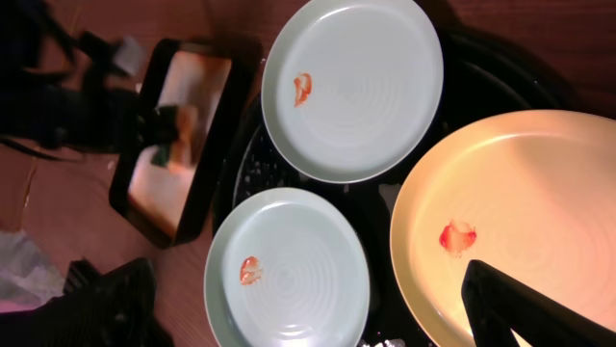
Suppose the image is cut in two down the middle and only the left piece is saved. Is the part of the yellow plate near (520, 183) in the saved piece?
no
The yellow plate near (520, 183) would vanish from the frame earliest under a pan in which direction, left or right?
left
